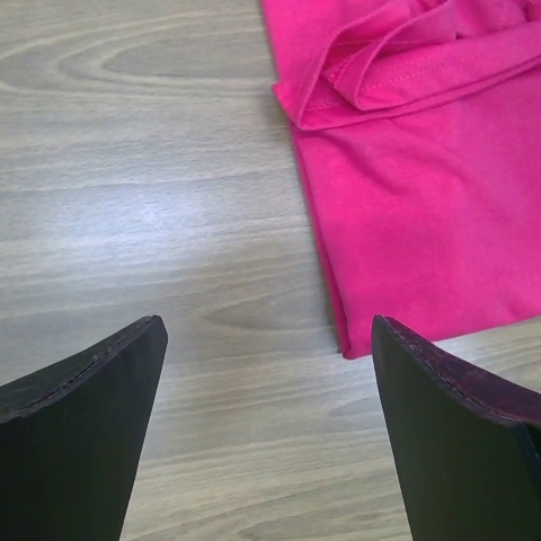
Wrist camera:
### In this picture, the pink cloth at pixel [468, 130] is left of the gripper or right?
Right

### Is the pink cloth beyond where the jaws end up after a 30 cm advance along their pointing direction? True or false?
False

